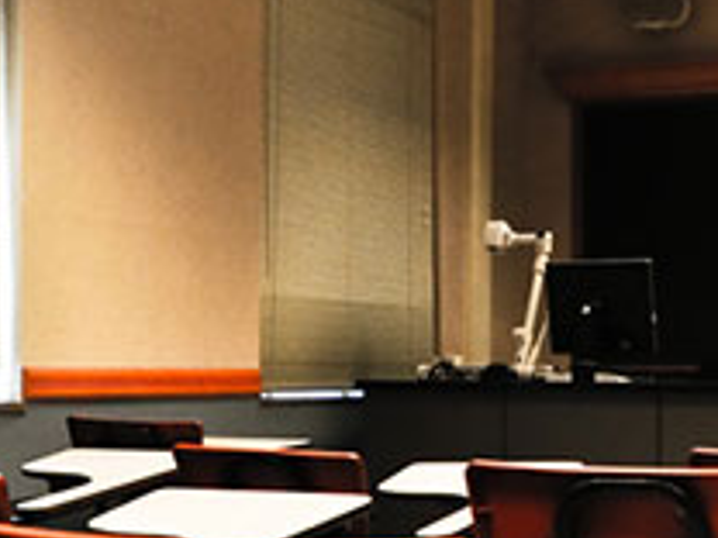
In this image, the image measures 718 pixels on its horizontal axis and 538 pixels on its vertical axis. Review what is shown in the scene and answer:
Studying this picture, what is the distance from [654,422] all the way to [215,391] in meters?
1.47

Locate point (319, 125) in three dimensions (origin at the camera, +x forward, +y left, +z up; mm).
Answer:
(5970, 128, 535)

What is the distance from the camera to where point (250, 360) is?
5.55 m

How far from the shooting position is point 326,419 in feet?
19.2

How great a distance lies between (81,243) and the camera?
4895mm

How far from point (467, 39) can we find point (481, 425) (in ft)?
6.85

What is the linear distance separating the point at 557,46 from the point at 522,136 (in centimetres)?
45

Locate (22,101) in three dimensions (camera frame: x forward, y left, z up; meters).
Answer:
(4.71, 0.91, 0.47)

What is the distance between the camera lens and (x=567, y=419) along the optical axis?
5.31m

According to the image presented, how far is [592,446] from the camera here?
17.2 feet

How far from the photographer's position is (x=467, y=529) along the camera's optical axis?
2281mm

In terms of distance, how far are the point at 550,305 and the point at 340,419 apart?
35.3 inches

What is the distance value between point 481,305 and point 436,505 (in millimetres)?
1434

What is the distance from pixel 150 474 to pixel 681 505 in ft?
4.70

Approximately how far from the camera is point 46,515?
2609 mm

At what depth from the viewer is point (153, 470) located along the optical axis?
10.4ft

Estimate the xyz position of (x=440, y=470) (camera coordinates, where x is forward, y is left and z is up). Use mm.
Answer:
(2915, -153, -381)

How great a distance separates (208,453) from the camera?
296cm
